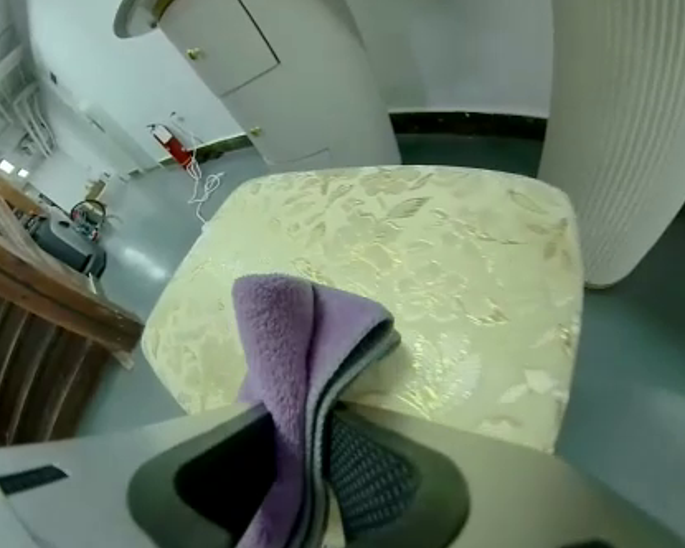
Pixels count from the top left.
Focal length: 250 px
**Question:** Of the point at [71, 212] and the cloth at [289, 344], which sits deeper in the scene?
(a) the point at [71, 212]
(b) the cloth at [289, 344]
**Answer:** a

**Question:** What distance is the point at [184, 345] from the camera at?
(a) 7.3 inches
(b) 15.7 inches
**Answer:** a

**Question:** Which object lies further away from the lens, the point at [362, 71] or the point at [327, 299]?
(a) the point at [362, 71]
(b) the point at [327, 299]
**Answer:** a

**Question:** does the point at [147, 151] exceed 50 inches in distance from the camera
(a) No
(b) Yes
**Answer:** b

